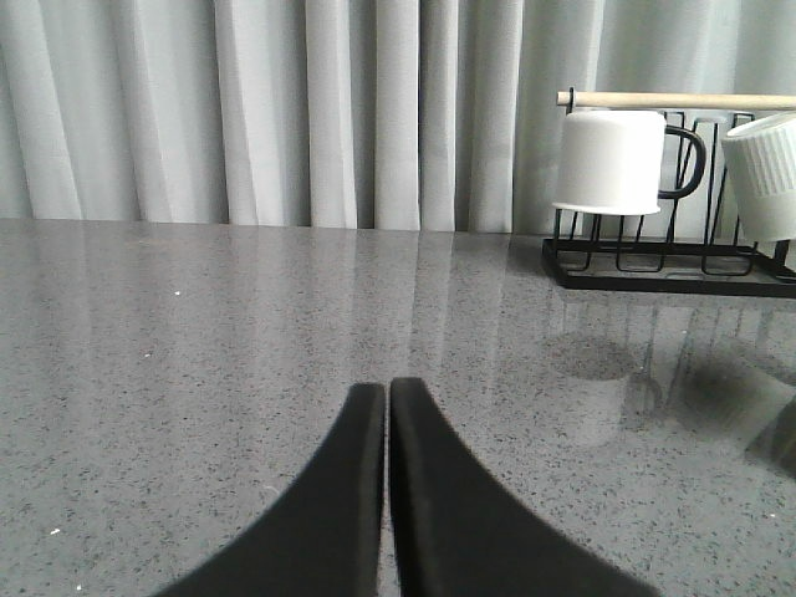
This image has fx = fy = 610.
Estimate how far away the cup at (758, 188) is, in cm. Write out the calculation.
Physical size: about 10.8 cm
Edges: (758, 120), (758, 240)
Apparent size = 240 - 120 = 120 px
Depth = focal length * physical size / apparent size = 610 * 10.8 / 120 = 54.9 cm
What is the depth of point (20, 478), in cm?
30.4
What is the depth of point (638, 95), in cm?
59.1
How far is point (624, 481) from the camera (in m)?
0.31
